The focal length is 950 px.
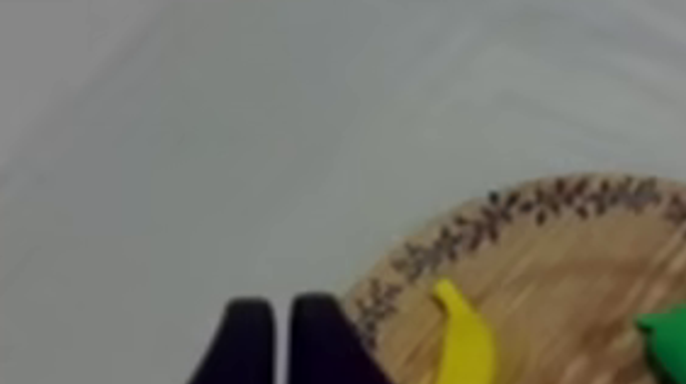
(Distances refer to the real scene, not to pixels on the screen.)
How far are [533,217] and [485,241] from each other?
0.032m

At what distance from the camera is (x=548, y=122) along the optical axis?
22.68 inches

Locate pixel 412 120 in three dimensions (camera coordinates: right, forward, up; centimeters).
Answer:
(4.4, 60.1, 4.6)

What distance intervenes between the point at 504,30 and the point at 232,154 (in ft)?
0.659

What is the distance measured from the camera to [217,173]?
0.614 meters

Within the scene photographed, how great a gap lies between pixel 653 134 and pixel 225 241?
0.894 ft

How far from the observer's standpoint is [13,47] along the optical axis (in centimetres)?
63.4

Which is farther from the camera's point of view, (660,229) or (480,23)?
(480,23)

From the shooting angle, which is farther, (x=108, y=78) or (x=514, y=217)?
(x=108, y=78)

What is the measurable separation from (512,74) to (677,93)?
0.109 m

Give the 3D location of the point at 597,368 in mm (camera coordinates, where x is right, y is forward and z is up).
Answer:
(136, 485, -94)

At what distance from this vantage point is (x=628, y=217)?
524mm

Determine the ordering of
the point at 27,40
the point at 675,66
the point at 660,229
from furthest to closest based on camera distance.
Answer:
the point at 27,40 → the point at 675,66 → the point at 660,229

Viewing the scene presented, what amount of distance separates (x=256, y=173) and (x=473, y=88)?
15.0 cm

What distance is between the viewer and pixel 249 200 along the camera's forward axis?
59.6 cm

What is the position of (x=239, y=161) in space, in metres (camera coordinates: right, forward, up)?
(-0.068, 0.615, 0.020)

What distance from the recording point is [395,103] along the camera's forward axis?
0.610 meters

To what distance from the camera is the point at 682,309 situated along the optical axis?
0.454m

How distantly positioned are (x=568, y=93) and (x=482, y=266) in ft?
0.441

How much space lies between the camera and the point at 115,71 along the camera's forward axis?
2.255 ft

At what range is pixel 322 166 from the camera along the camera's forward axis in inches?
23.56

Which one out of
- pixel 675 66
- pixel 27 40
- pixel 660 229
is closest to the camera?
pixel 660 229

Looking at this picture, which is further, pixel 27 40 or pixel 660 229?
pixel 27 40
